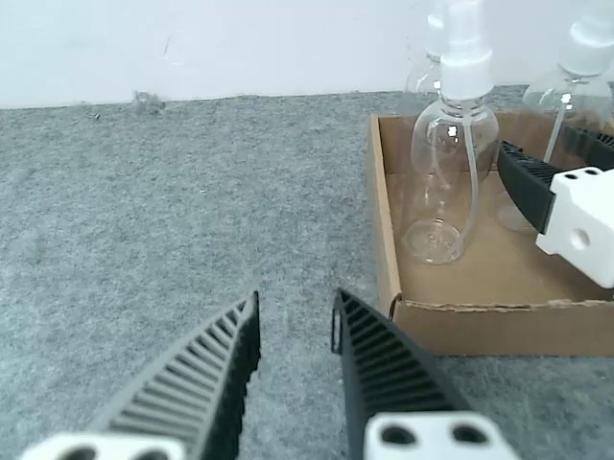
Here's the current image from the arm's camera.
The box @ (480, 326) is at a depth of 8.2 inches.
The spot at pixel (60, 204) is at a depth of 14.0 inches.
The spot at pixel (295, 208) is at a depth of 12.9 inches.
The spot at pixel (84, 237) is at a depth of 12.8 inches.
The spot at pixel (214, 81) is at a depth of 18.0 inches.
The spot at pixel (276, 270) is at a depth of 11.2 inches.
